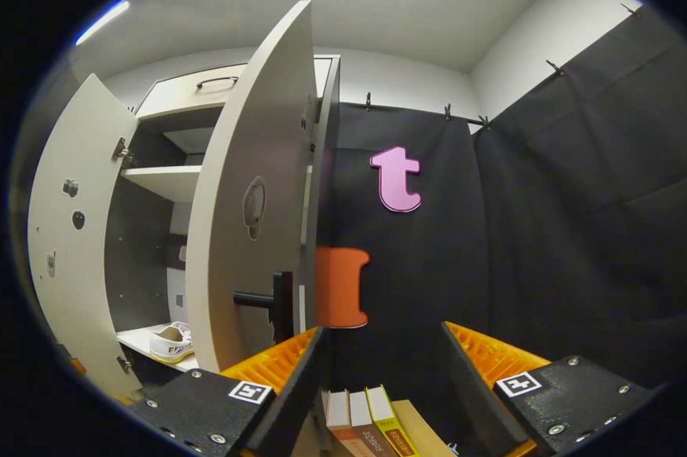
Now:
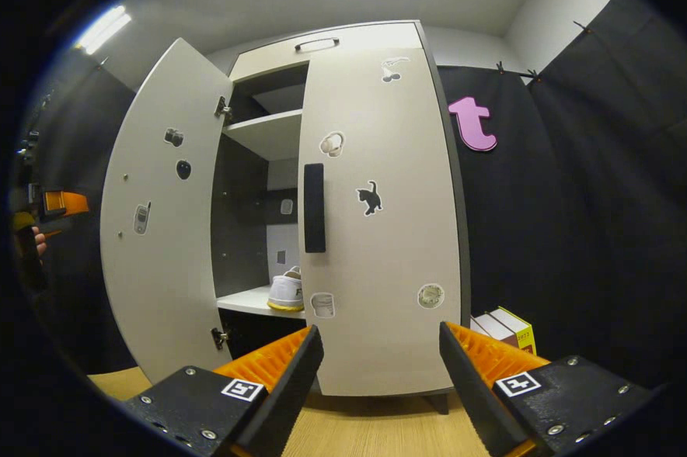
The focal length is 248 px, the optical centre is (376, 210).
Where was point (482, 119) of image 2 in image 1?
[409, 174]
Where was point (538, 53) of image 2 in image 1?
[498, 97]
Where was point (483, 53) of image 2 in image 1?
[437, 93]
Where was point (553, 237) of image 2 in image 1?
[468, 311]
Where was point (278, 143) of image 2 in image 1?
[173, 190]
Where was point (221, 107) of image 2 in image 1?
[120, 150]
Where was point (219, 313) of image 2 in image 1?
[120, 345]
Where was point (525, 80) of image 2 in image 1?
[473, 128]
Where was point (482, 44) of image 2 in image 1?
[441, 81]
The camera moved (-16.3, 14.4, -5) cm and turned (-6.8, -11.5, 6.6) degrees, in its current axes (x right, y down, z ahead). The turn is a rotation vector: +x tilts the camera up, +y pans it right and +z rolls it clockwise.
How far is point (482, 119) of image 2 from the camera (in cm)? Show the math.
In image 1: (409, 174)
Lens distortion: too large to triangulate
Estimated depth ≈ 89.6 cm
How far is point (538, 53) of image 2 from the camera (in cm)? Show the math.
In image 1: (498, 97)
Lens distortion: too large to triangulate
Estimated depth ≈ 112.0 cm
